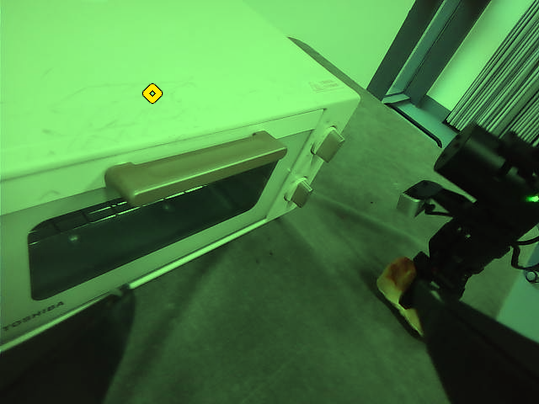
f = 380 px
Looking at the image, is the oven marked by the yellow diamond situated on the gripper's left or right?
left
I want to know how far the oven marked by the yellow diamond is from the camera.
about 25.9 cm
